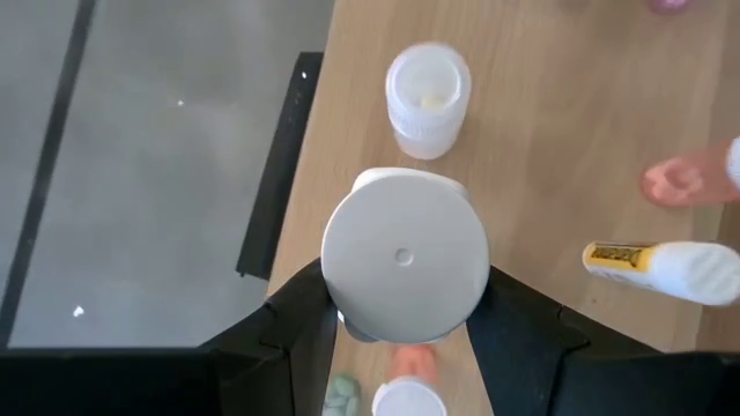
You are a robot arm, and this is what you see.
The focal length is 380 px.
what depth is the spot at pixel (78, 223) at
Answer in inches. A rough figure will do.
That's 52 in.
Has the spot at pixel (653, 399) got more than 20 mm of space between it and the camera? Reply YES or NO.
YES.
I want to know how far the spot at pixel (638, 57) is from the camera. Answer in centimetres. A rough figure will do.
Depth: 18 cm.
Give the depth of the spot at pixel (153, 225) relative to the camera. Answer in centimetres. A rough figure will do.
Estimated at 129 cm.
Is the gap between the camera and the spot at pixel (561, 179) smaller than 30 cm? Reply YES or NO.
YES.
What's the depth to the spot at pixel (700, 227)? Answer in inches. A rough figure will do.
About 7 in.
